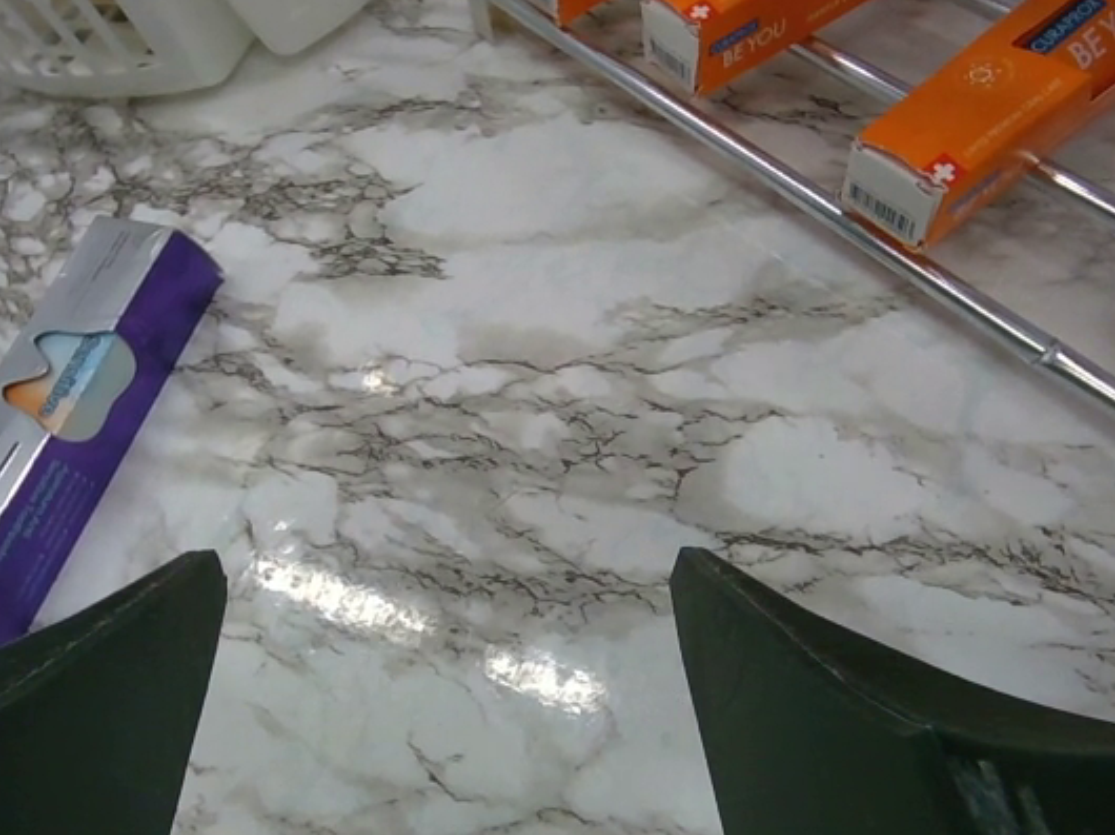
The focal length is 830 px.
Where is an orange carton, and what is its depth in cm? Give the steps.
Location: (1063, 55)
Edge pixels: (968, 46), (1052, 149)
Apparent size = sqrt((1052 - 968)^2 + (149 - 46)^2) = 133 px
Actual size ≈ 4.3 cm
Distance from the camera = focal length * actual size / apparent size = 830 * 4.3 / 133 = 26.8 cm
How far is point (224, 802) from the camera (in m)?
0.285
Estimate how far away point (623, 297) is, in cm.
33.4
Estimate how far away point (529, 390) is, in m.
0.326
